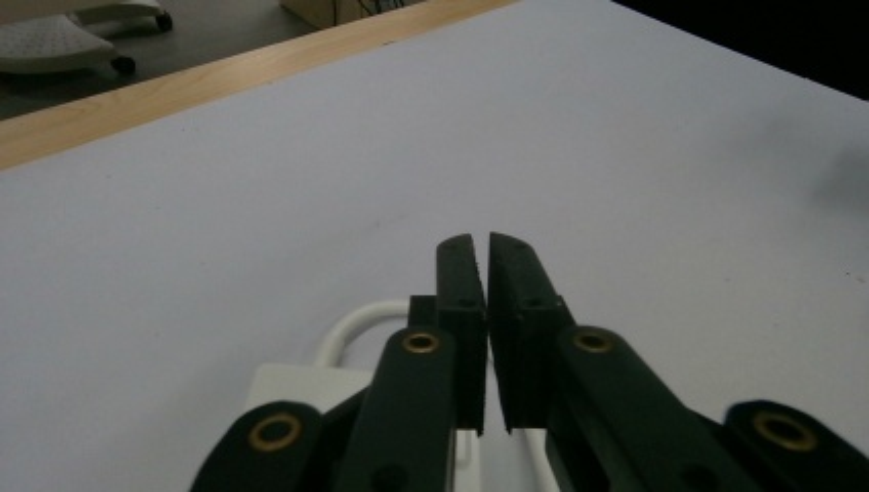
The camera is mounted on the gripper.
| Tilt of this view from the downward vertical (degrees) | 41 |
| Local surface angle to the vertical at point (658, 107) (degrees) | 90 |
